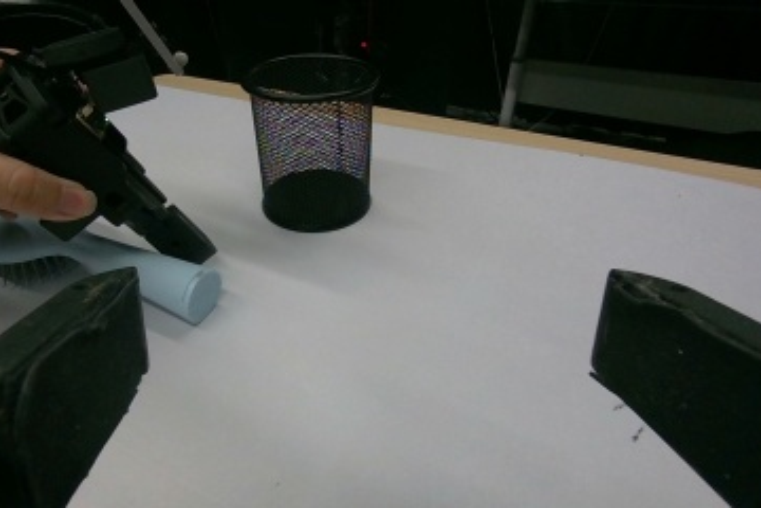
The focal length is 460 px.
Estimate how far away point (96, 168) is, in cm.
21.5
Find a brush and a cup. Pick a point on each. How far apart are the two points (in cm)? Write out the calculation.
Brush: at (9, 250), depth ≈ 26.5 cm
Cup: at (320, 98), depth ≈ 26.4 cm
Difference in the image plane ≈ 20.1 cm
Depth difference = 26.5 − 26.4 = 0.1 cm
Distance = √(difference in the image plane² + depth difference²) = √(20.1² + 0.1²) = 20.1 cm
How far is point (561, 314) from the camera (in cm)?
25.4
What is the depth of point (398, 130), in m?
0.46
